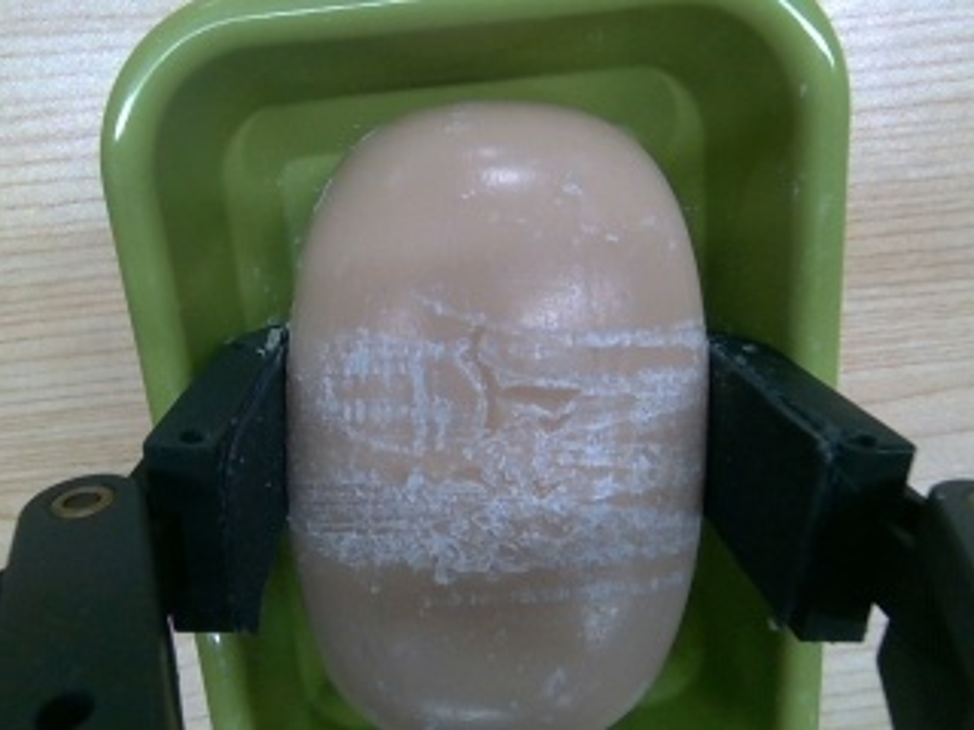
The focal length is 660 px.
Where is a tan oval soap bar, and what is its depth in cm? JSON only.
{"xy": [497, 357], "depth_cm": 7.1}
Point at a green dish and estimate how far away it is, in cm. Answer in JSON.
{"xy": [263, 80], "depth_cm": 9.0}
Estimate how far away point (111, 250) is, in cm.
11.9
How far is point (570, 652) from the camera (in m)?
0.075
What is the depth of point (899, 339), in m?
0.122
